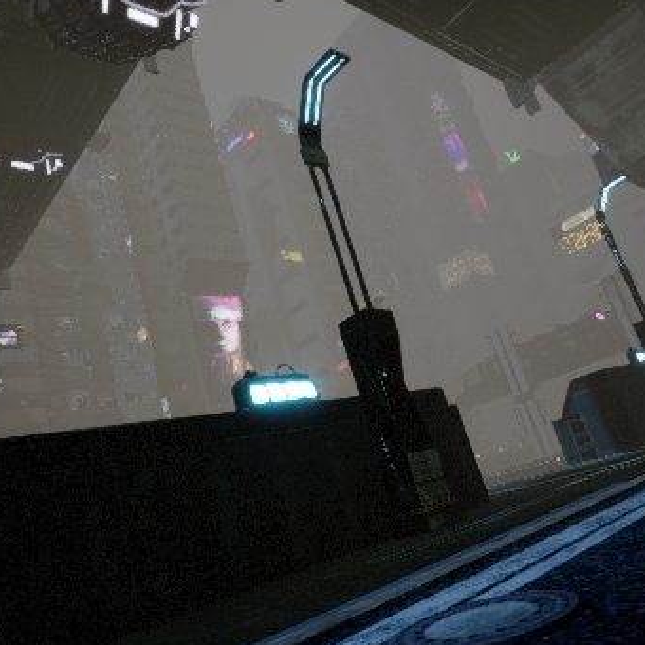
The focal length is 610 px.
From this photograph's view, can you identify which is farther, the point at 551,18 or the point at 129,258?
the point at 129,258

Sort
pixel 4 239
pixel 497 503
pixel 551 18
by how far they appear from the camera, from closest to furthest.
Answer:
pixel 497 503 → pixel 551 18 → pixel 4 239

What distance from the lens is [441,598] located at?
10.3 ft

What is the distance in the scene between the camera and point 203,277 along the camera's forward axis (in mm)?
75207

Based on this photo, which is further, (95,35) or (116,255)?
(116,255)

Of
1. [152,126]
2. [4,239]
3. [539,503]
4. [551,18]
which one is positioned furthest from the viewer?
[152,126]

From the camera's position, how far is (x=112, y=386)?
6479 centimetres

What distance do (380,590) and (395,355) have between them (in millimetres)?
4883

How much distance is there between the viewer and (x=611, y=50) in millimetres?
23749

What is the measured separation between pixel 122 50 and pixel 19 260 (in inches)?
1963

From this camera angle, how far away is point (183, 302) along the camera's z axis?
73.2 m

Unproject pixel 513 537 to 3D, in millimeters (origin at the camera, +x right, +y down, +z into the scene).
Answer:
(1403, 1593, 4532)

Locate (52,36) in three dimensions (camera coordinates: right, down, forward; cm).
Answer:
(-787, -829, 1740)

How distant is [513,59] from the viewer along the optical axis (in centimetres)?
2255

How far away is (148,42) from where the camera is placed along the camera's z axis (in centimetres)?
1709

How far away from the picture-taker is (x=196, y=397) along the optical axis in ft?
233

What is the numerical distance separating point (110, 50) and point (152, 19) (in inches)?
82.9

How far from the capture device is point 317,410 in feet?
27.4

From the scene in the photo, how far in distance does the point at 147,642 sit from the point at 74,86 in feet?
70.9

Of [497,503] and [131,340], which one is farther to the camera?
[131,340]

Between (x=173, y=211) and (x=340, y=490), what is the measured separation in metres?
72.4

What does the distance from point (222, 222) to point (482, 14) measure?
61898 mm

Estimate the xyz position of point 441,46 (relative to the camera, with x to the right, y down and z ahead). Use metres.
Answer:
(4.24, -9.94, 21.92)
